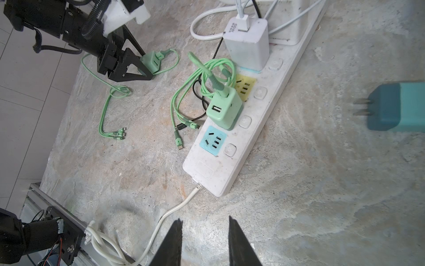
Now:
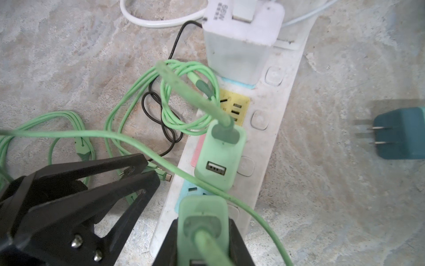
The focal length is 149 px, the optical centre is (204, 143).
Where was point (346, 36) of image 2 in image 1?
[355, 31]
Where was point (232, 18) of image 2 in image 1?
[238, 30]
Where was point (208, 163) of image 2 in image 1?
[213, 106]
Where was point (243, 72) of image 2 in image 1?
[249, 61]
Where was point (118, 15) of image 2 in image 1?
[189, 35]
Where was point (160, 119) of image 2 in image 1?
[201, 96]
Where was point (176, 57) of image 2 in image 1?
[217, 58]
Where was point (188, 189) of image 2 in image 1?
[209, 134]
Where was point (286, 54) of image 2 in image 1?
[286, 49]
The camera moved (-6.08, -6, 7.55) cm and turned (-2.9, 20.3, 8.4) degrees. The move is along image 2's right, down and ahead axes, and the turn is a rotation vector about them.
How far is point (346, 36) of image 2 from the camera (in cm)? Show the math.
Match in image 1: (355, 31)
Lens distortion: small, but non-square pixels can throw off triangulation
Estimated depth: about 16.6 cm
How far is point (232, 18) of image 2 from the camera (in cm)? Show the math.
Match in image 1: (238, 30)
Lens distortion: small, but non-square pixels can throw off triangulation
Estimated depth: about 9.7 cm
